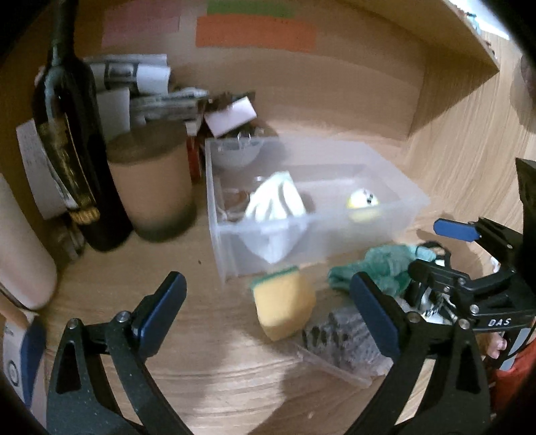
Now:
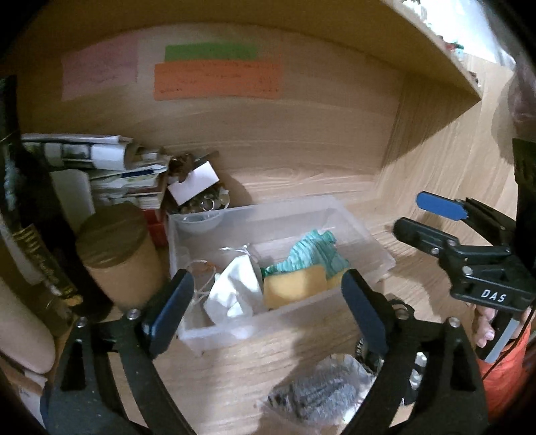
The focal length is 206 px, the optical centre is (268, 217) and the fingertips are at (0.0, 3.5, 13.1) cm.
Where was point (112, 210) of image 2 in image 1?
[148, 126]
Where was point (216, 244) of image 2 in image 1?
[249, 178]
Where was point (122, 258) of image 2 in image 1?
[153, 152]
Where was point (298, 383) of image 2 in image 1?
[339, 311]
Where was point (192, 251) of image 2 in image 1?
[224, 183]
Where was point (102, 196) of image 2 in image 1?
[140, 117]
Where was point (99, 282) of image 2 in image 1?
[122, 191]
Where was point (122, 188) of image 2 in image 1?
[162, 107]
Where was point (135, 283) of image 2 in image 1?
[162, 191]
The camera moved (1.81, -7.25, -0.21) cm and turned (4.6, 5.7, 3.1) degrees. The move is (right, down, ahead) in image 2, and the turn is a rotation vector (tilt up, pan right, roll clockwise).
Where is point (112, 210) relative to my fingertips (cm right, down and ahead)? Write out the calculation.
Match in image 1: (148, 126)
Lens distortion: too large to triangulate
Depth ≈ 18.3 cm
Right of the camera ≈ -17.7 cm
Down from the camera ≈ -0.8 cm
From the fingertips = (right, down, depth) − fingertips = (-17.7, -0.8, 18.3) − (0.0, 3.5, 13.1) = (-17.7, -4.3, 5.2) cm
Between the fingers? no
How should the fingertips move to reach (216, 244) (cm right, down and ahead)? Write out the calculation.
Match in image 1: (249, 178)
Lens distortion: small
Corrected for the turn = (249, 178) rotated by (-4.6, -5.7, -3.1) degrees = (227, 196)
Parallax in y = 196 − 244 = -48 px
Pixels from centre = 196 − 217 = -21 px
Depth = (focal length × move down − pixels from centre × move ahead) ÷ parallax = (206 × (-7.25) − (-21) × (-0.21)) ÷ (-48) = (-1493.5 − 4.41) ÷ (-48) = -1497.91 ÷ (-48) = 31.2 cm
Right of the camera ≈ -8.2 cm
Down from the camera ≈ 4.1 cm
From the fingertips = (right, down, depth) − fingertips = (-8.2, 4.1, 31.2) − (0.0, 3.5, 13.1) = (-8.2, 0.6, 18.1) cm
Between the fingers? no
